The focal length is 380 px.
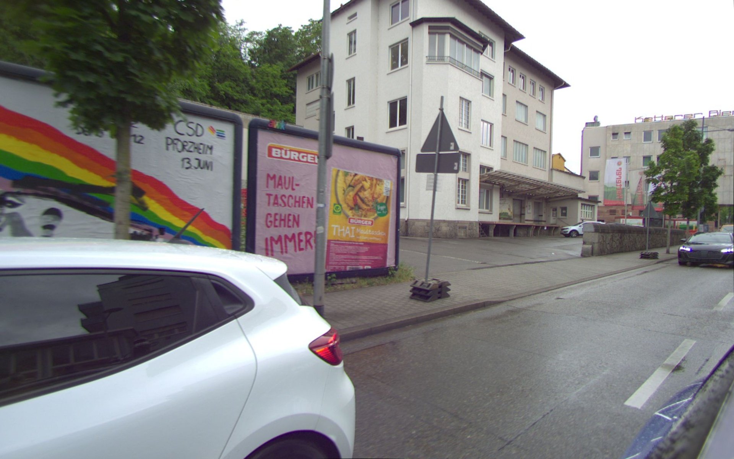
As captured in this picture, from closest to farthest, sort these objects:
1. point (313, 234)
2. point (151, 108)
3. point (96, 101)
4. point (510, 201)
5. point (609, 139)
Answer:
point (96, 101) → point (151, 108) → point (313, 234) → point (510, 201) → point (609, 139)

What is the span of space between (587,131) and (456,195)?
4061cm

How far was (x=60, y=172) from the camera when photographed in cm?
487

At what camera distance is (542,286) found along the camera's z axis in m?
9.44

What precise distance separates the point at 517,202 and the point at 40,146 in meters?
41.3

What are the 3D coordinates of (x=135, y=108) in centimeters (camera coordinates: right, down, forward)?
(-227, -113, 380)

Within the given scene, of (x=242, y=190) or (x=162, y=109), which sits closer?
(x=162, y=109)

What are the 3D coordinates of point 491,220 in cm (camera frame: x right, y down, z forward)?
(1030, -34, 3024)

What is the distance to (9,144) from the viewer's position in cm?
457

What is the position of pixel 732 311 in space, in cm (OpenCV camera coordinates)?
(675, 151, 692)

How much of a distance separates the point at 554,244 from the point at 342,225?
19.6 metres

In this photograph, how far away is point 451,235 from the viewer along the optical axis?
26.0 metres

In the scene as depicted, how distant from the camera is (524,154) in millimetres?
40829

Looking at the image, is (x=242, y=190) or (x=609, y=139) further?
(x=609, y=139)

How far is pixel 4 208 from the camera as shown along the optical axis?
4.53 metres

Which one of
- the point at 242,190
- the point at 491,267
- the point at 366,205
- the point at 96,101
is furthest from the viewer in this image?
the point at 491,267

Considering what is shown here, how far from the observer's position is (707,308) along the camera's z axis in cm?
720

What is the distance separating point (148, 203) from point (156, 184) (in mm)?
300

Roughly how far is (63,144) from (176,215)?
1614mm

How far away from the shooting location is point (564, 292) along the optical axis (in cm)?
880

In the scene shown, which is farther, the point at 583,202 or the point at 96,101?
the point at 583,202

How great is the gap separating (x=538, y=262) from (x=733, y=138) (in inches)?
2117

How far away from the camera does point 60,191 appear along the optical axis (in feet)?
15.9
